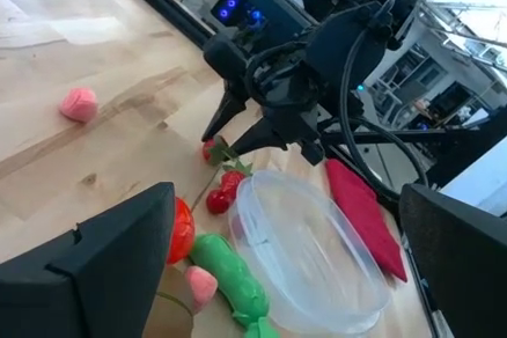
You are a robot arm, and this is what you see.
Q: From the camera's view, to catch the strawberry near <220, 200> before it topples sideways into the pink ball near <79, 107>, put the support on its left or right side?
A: left
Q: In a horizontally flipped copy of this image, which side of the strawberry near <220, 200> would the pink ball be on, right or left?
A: right
